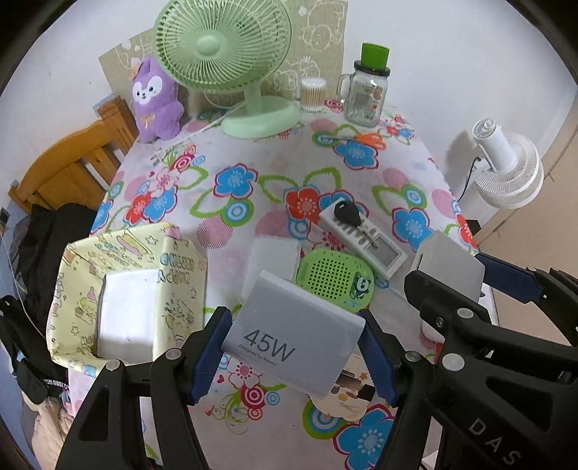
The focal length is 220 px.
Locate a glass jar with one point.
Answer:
[367,94]

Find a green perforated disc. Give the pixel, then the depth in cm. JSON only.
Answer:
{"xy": [333, 278], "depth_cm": 25.4}

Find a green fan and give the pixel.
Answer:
(231, 61)

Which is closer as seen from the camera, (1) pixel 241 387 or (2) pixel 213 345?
(2) pixel 213 345

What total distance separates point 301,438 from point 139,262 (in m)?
0.284

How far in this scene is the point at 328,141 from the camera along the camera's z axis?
1.240ft

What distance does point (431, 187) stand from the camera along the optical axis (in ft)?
1.071

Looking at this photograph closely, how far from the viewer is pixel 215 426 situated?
7.32 inches

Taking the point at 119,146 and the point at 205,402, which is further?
the point at 119,146

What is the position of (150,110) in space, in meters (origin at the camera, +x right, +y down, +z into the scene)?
(-0.310, -0.312, 0.339)

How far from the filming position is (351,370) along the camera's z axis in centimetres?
20.8

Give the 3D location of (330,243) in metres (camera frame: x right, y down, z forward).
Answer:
(0.050, -0.012, 0.285)

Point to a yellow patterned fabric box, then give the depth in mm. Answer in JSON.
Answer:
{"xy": [126, 285], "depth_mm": 255}

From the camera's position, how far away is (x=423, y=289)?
0.092m

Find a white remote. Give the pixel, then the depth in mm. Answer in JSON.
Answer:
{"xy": [365, 242], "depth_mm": 262}

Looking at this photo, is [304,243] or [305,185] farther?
[305,185]

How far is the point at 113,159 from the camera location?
0.500 metres

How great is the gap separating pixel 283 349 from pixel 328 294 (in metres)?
0.161

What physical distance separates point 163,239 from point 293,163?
24.9cm

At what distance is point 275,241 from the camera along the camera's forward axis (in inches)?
10.02

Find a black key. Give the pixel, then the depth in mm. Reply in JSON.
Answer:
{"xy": [346, 213], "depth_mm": 270}

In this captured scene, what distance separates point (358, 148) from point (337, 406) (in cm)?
40.6

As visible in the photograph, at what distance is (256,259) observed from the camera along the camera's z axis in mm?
245
